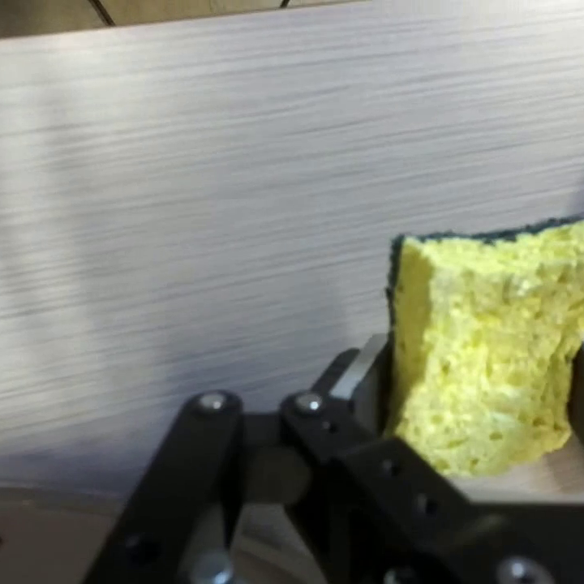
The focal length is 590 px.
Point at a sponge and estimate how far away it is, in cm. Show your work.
Position in the image: (501, 349)
Endpoints: (498, 474), (503, 236)
Size in pixels = √((503 - 498)² + (474 - 236)²) = 238 px
Actual size ≈ 6.0 cm
Distance from the camera = focal length × actual size / size in pixels = 590 × 6.0 / 238 = 14.9 cm
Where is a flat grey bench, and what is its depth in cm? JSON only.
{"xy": [164, 203], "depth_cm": 18.0}
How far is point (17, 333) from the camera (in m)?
0.180
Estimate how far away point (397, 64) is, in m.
0.187
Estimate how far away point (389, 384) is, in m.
0.148
